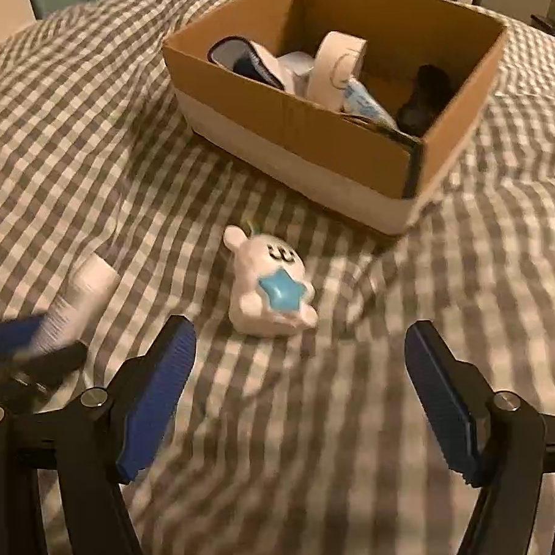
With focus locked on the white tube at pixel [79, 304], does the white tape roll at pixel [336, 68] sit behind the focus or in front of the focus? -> Behind the focus
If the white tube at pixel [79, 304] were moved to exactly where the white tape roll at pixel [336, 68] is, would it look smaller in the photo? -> Yes
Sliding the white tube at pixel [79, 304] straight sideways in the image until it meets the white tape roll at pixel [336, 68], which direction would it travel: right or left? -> Right
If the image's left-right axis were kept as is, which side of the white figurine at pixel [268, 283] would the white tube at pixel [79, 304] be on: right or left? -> Left
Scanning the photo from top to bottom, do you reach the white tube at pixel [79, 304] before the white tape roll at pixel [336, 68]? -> No
